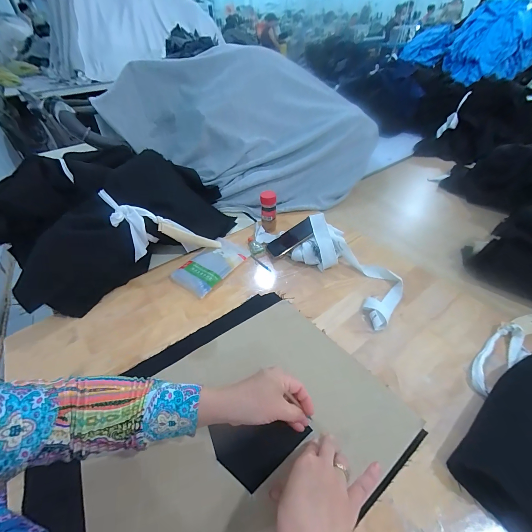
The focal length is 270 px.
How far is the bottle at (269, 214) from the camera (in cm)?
71.5
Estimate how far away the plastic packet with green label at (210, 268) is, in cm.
64.8
